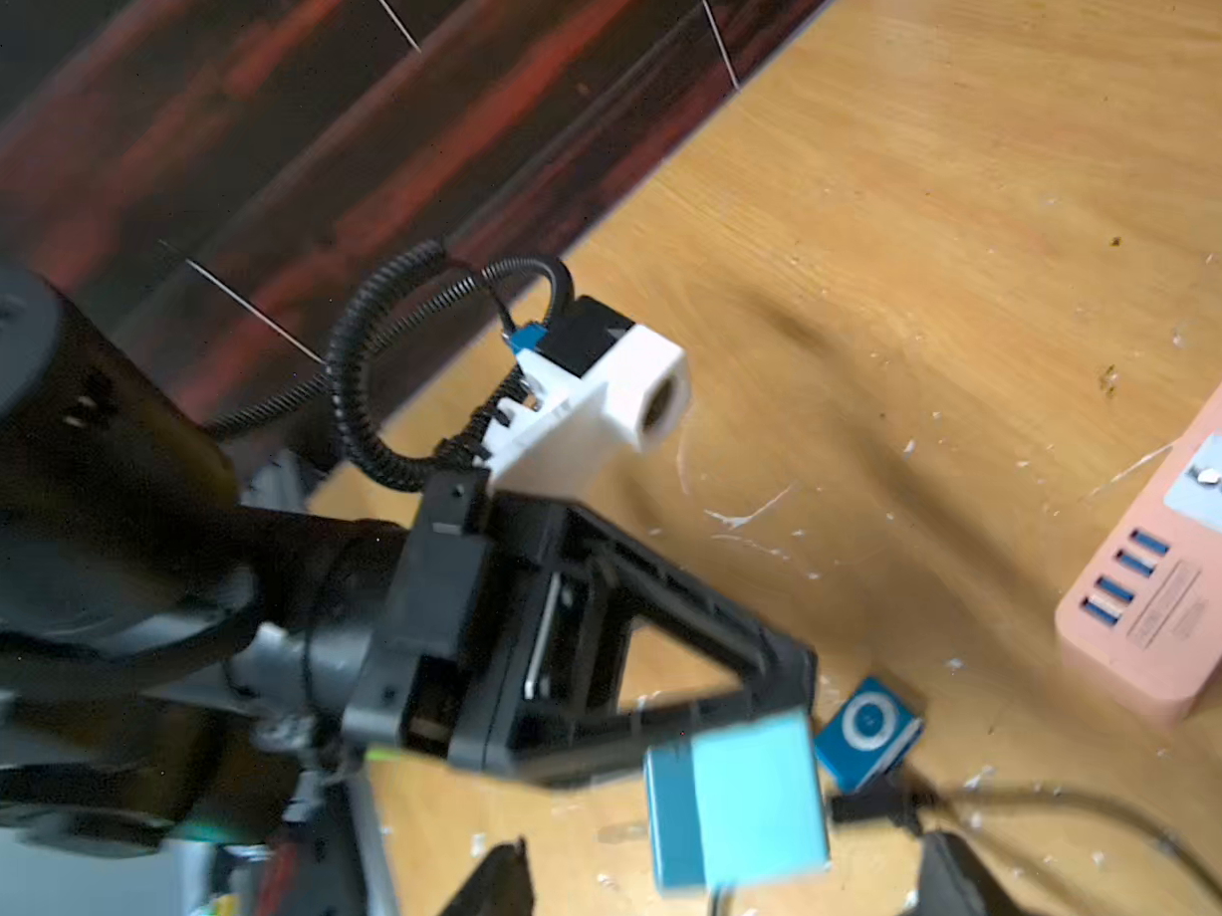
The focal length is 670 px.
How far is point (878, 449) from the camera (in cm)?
35.1
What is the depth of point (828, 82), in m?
0.532
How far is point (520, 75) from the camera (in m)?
0.554
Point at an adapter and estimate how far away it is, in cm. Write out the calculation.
Position in the image: (740, 800)
Edges: (649, 821), (819, 789)
Apparent span = sqrt((819 - 649)^2 + (821 - 789)^2) = 173 px
Real span: about 4.0 cm
Depth = focal length * real span / apparent span = 670 * 4.0 / 173 = 15.5 cm
